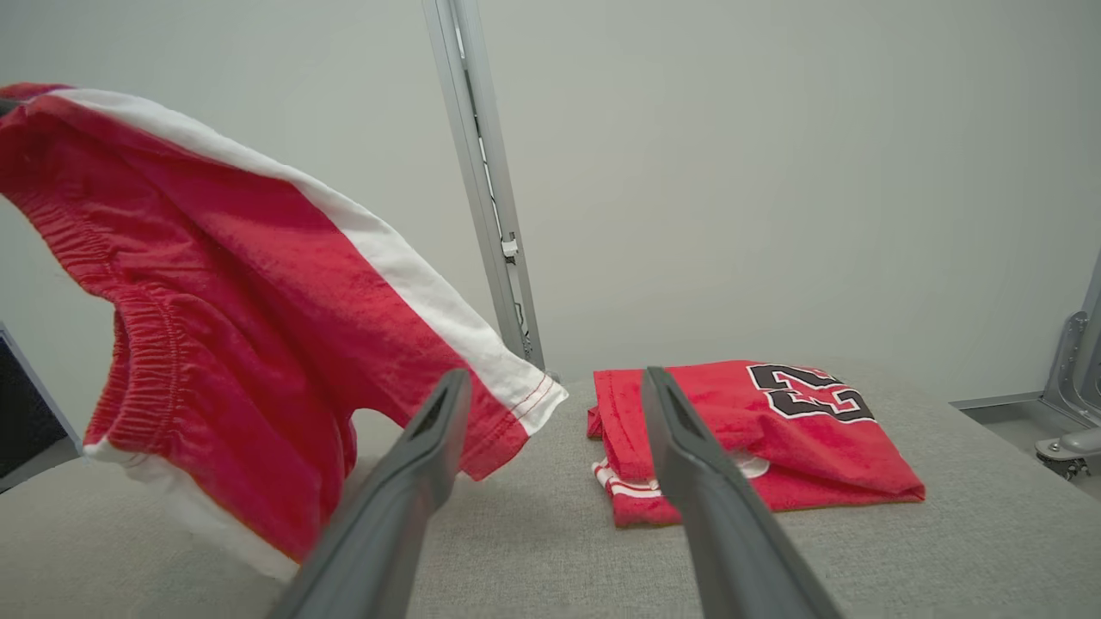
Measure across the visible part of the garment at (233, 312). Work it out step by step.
Actual size ≈ 14.6 cm
Opposite edges: (122, 467), (325, 185)
Size in the image = sqrt((325 - 122)^2 + (467 - 185)^2) = 347 px
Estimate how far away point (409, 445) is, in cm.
8.0
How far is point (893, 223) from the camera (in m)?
0.668
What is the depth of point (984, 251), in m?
0.671
